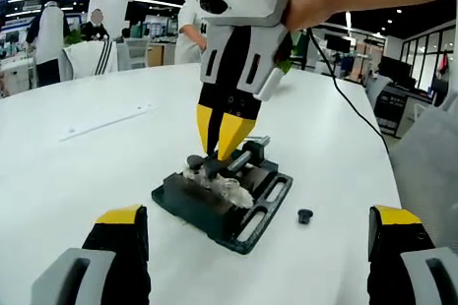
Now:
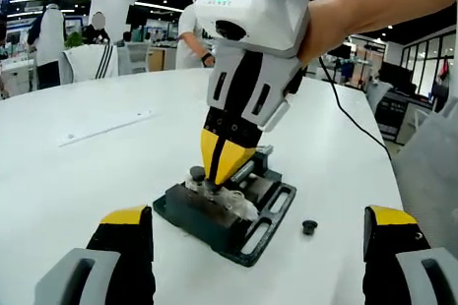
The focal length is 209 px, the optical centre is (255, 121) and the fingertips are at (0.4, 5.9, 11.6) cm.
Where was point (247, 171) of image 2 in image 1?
[244, 161]
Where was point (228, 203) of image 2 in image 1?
[223, 190]
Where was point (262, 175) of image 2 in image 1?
[258, 165]
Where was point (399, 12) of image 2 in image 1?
out of view
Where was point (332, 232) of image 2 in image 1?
[329, 222]
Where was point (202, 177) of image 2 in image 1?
[199, 166]
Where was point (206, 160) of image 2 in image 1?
[202, 134]
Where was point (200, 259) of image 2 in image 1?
[197, 247]
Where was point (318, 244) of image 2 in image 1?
[315, 233]
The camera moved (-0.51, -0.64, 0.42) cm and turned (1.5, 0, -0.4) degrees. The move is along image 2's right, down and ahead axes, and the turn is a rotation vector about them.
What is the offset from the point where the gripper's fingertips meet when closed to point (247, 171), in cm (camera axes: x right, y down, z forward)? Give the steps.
Match in image 1: (244, 161)
Lens distortion: small
With the camera's turn undone = (244, 161) rotated by (-1.5, 0, 0.4) degrees = (244, 167)
Disparity in y = 167 - 171 = -4 px, too small to triangulate
Estimated depth ≈ 27.9 cm
Right of the camera ≈ -1.0 cm
Down from the camera ≈ 6.9 cm
From the fingertips = (right, down, depth) - fingertips = (-1.0, 6.9, 27.9) - (0.4, 5.9, 11.6) = (-1.4, 1.0, 16.3) cm
Between the fingers? no
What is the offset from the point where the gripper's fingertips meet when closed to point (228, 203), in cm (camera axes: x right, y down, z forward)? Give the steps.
Match in image 1: (223, 190)
Lens distortion: small
With the camera's turn undone = (223, 190) rotated by (-1.5, 0, 0.4) degrees = (222, 196)
Disparity in y = 196 - 203 = -7 px, too small to triangulate
Estimated depth ≈ 19.9 cm
Right of the camera ≈ -2.7 cm
Down from the camera ≈ 8.3 cm
From the fingertips = (right, down, depth) - fingertips = (-2.7, 8.3, 19.9) - (0.4, 5.9, 11.6) = (-3.1, 2.4, 8.3) cm
Between the fingers? no
